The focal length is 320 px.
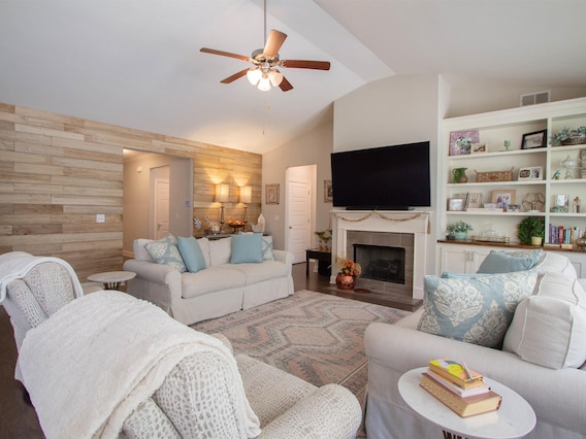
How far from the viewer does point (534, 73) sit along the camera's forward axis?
3845mm

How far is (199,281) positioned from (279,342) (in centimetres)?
111

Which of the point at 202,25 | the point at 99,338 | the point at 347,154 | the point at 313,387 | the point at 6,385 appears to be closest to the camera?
the point at 99,338

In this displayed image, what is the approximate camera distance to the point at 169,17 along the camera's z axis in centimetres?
312

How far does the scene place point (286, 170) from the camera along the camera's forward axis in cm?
713

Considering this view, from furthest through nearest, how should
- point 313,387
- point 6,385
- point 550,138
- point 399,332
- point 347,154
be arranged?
point 347,154 > point 550,138 > point 6,385 > point 399,332 > point 313,387

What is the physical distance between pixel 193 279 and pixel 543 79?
476 cm

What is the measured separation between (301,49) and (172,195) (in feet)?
13.4

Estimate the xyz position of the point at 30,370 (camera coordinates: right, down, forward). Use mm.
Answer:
(-777, 448, 947)

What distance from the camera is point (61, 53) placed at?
3348mm

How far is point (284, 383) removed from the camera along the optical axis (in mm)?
1427

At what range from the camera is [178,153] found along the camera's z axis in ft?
19.5

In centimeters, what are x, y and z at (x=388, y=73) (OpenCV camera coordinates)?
(140, -215, 479)

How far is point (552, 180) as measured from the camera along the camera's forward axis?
3954 millimetres

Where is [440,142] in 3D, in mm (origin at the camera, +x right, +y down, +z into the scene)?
(2064, -1079, 4575)

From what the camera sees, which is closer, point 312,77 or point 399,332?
point 399,332

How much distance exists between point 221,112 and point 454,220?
13.2ft

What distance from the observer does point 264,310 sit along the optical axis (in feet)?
12.9

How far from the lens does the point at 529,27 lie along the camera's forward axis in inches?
116

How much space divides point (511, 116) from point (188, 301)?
455 cm

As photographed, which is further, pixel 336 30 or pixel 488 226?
pixel 488 226

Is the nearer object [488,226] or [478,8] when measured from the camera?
[478,8]

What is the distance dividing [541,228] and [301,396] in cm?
413
